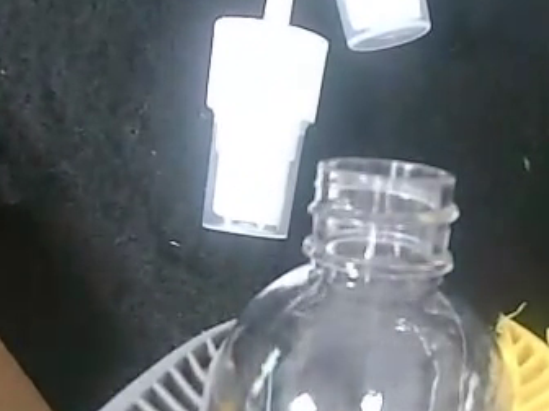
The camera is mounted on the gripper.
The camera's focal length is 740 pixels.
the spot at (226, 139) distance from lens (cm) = 15.9
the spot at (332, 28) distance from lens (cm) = 17.1
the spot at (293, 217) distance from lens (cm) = 17.1
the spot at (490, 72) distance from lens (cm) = 16.3
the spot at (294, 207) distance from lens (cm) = 17.1
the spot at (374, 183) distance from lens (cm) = 10.5
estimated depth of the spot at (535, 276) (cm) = 15.8
